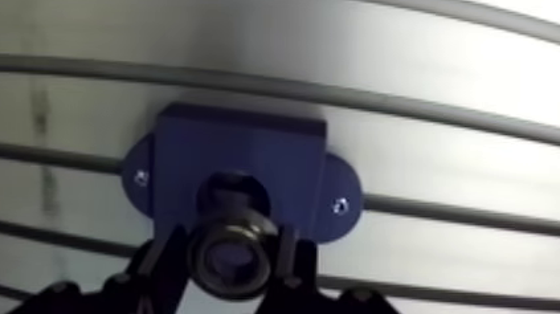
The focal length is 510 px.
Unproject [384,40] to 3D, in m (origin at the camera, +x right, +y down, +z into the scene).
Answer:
(0.046, -0.052, 0.219)

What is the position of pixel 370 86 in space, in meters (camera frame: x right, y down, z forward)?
(0.040, -0.032, 0.227)

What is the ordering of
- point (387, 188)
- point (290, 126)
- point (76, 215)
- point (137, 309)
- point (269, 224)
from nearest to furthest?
point (137, 309) < point (269, 224) < point (290, 126) < point (387, 188) < point (76, 215)

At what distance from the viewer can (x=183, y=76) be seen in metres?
0.240

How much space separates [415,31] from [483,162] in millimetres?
73

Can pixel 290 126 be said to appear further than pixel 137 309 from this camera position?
Yes

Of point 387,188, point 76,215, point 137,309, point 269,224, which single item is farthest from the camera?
point 76,215

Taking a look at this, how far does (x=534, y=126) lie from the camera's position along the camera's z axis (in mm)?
231

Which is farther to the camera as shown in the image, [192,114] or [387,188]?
[387,188]

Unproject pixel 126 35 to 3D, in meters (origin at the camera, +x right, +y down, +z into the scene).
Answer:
(-0.073, -0.058, 0.229)

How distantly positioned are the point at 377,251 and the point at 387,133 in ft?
0.207

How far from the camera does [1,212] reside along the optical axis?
0.887 feet

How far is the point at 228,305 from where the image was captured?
10.84 inches

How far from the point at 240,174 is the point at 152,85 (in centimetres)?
6.2

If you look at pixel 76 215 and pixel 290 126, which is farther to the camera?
pixel 76 215

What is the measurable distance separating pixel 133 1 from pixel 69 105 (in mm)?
63

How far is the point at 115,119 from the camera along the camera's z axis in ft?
0.802

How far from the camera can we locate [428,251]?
0.253m

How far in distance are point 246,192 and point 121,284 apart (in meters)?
0.102

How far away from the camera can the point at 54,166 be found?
0.257 metres

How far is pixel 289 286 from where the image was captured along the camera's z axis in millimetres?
130

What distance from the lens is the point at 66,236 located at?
0.279m

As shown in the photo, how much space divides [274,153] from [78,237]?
140 mm
